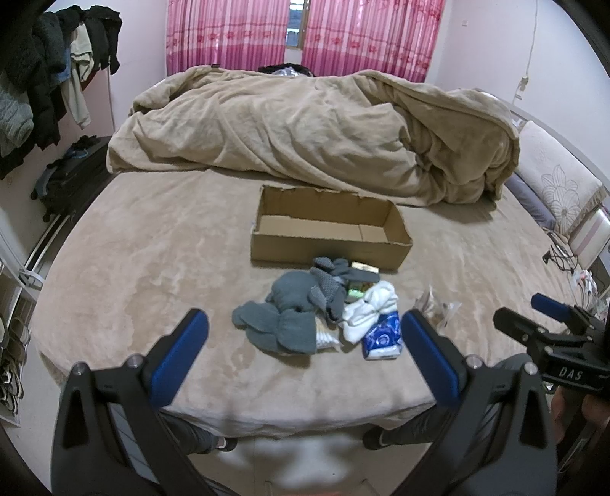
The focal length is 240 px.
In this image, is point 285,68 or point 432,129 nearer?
point 432,129

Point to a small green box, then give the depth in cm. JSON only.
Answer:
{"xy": [360, 284], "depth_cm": 33.3}

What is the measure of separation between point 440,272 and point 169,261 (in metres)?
0.504

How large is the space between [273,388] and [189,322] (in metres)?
0.211

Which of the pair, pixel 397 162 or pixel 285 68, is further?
pixel 285 68

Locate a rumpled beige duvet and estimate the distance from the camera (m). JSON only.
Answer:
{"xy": [305, 126], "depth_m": 0.483}

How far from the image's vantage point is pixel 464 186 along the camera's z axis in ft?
1.923

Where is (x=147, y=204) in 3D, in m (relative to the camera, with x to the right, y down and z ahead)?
(-0.344, -0.095, 0.431)

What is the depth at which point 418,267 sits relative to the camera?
1.360ft

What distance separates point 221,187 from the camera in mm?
502

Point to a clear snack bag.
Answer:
(435, 305)

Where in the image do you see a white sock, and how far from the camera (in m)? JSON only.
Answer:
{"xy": [366, 309], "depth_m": 0.283}

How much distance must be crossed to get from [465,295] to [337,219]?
1.005 ft

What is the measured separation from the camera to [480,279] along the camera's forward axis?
41.6 cm

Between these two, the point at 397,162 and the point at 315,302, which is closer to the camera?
the point at 315,302

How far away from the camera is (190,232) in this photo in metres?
0.391

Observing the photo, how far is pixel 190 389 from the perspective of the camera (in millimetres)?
229

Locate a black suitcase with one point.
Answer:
[73, 179]

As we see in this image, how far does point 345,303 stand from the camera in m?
0.342

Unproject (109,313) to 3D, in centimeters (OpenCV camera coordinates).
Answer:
(-29.7, 10.1, 25.8)

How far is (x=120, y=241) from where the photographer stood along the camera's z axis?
0.349m

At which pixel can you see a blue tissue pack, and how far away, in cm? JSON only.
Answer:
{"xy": [383, 338], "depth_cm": 29.2}

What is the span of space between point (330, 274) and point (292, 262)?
0.233 ft
